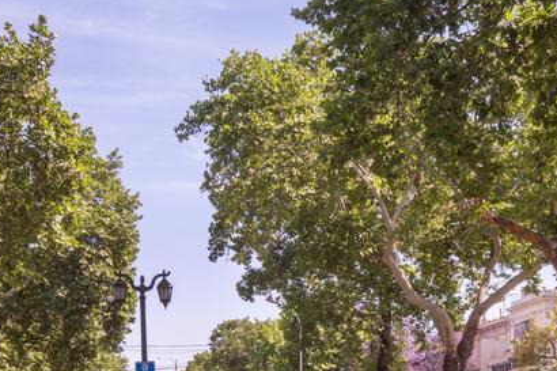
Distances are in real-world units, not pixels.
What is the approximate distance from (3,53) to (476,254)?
62.7ft

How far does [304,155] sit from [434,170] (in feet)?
31.9

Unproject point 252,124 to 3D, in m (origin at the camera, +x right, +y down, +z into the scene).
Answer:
(-0.70, -1.65, 33.70)

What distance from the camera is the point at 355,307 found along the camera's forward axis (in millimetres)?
45962

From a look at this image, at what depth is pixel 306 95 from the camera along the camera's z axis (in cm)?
3333

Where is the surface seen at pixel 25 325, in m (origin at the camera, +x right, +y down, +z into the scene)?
(-9.02, 4.97, 45.84)

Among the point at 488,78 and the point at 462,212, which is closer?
the point at 488,78

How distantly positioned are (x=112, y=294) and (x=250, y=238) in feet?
21.9

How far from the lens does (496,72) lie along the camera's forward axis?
1780 cm

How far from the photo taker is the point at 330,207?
35.0 m

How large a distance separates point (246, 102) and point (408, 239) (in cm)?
637

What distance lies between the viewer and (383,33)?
641 inches

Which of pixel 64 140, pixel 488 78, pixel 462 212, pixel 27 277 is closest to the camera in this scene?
pixel 488 78

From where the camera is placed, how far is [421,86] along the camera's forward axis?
57.3ft

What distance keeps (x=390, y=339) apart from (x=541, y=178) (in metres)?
25.6

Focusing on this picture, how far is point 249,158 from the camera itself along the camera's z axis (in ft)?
114

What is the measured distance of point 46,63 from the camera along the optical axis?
2134cm

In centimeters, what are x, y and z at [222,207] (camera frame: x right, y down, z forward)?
(-178, 68, 4027)

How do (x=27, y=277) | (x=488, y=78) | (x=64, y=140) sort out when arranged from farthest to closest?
(x=27, y=277), (x=64, y=140), (x=488, y=78)

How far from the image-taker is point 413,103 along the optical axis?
19060 mm

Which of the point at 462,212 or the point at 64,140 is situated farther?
the point at 462,212

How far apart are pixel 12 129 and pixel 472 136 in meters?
8.06
